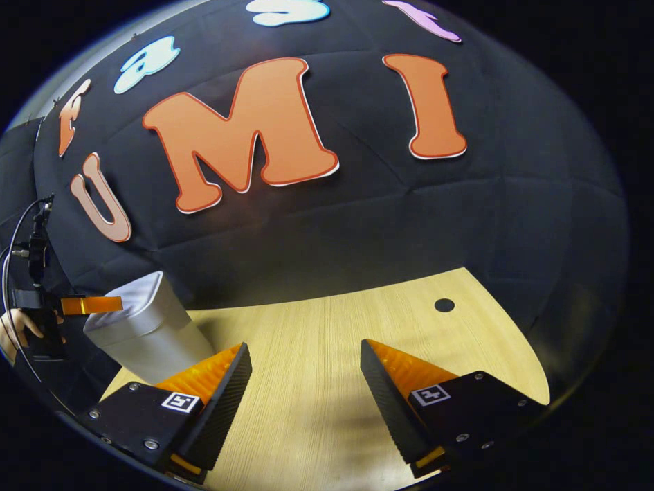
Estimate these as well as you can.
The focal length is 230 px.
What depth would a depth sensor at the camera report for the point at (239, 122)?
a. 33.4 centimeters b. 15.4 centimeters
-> a.
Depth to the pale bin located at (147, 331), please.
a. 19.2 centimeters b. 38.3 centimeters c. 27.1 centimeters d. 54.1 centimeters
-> c.
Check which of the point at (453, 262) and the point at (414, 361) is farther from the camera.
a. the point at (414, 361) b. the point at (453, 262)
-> b.
